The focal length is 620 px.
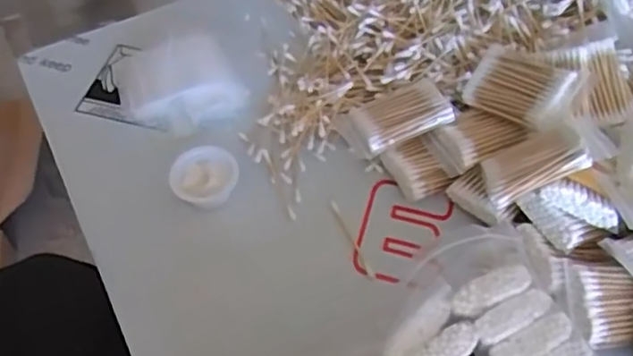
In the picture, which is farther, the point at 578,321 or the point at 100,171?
the point at 100,171

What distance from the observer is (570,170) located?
1.415 ft

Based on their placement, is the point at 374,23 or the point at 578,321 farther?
the point at 374,23

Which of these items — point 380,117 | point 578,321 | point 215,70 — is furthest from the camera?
point 215,70

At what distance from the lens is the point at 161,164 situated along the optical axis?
0.55 m

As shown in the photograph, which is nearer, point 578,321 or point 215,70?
point 578,321

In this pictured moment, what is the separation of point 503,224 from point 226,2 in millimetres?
361

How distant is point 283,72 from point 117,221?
20.4 centimetres

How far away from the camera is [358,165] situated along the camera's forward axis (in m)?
0.53

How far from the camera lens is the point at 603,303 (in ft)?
1.39

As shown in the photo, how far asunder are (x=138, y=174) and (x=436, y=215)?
260 millimetres

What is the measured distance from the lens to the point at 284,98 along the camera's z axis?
568mm

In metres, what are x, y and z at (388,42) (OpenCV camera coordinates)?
(0.064, -0.121, 0.552)

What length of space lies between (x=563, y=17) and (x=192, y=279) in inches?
15.79

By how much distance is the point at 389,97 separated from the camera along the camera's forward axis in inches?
20.94

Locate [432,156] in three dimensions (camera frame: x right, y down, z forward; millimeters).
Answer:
(96, -17, 513)

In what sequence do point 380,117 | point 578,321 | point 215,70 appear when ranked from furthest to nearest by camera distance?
point 215,70
point 380,117
point 578,321

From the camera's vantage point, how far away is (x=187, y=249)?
515 mm

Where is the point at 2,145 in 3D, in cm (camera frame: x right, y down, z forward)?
(-57.3, -5.9, 113.1)

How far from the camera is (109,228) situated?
525mm

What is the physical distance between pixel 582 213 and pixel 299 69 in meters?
0.28

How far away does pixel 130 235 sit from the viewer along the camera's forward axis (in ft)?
1.70

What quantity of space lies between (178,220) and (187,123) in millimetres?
90
